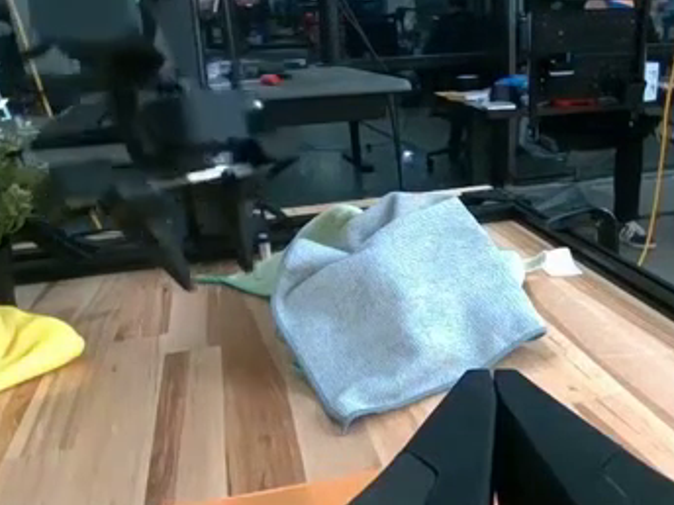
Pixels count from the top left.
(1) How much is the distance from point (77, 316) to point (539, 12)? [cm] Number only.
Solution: 209.6
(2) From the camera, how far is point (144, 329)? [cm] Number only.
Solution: 59.7
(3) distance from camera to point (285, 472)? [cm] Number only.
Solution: 38.1
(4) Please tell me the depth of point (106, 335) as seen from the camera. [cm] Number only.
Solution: 59.6
